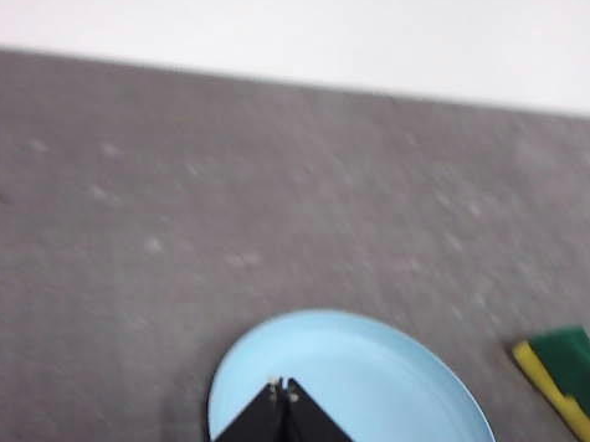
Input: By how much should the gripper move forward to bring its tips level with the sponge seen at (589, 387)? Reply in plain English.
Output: The sponge seen at (589, 387): 27.2 cm.
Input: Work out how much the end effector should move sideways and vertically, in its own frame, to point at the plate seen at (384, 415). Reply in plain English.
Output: Aligning the claw with the plate seen at (384, 415) in the tool frame takes 7.5 cm to the right and 16.4 cm down.
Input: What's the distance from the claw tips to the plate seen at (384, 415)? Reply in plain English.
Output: Something like 30.0 cm.
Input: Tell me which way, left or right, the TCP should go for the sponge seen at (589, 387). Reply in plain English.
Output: Confirmed: right.
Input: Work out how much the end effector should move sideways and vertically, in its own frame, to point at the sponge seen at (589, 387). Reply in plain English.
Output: Move the gripper 23.9 cm to the right and 15.9 cm down.
